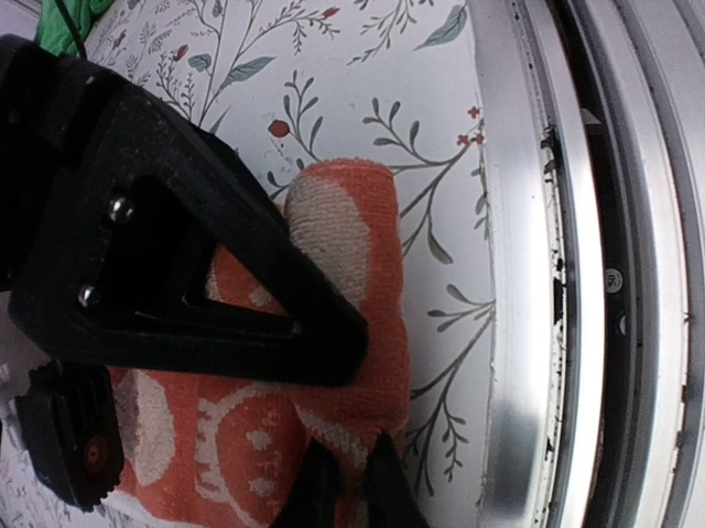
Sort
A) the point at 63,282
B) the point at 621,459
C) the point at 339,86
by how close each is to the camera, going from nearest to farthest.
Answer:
the point at 63,282
the point at 621,459
the point at 339,86

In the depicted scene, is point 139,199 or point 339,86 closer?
point 139,199

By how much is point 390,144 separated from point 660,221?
90mm

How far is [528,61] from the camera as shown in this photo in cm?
12.3

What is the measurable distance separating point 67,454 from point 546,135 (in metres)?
0.201

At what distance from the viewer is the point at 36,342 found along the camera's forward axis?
66mm

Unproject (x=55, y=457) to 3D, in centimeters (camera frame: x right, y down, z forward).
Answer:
(-9.7, 6.5, 8.5)

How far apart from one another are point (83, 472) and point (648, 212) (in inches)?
7.85

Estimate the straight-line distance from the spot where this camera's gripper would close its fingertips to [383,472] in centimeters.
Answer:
2.4

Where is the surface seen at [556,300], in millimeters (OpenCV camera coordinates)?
(69, 14, 112)

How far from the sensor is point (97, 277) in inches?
2.73

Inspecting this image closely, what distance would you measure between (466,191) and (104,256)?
9.8 cm

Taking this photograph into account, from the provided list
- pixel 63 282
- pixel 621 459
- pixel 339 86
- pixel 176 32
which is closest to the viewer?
pixel 63 282

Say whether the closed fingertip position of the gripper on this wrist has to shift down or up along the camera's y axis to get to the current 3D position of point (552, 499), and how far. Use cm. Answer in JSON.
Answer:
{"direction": "down", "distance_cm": 3.3}

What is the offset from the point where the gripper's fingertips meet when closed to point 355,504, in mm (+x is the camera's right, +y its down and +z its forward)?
(1, 9, -14)

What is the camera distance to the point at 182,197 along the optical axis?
72 mm

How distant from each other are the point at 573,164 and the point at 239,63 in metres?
0.151

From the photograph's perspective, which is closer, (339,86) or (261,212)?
(261,212)

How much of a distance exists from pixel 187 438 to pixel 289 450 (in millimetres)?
45

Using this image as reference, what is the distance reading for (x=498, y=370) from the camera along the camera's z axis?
9.6 centimetres

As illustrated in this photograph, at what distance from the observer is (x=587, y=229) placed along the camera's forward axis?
0.108 meters

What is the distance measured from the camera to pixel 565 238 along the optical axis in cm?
11.2

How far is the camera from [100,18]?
10.62 inches

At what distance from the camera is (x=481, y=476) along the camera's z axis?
0.092 metres

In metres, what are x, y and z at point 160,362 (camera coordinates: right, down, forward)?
(-0.043, 0.023, 0.075)

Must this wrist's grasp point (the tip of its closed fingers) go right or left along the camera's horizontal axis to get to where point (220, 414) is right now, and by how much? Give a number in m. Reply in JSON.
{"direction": "left", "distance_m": 0.039}
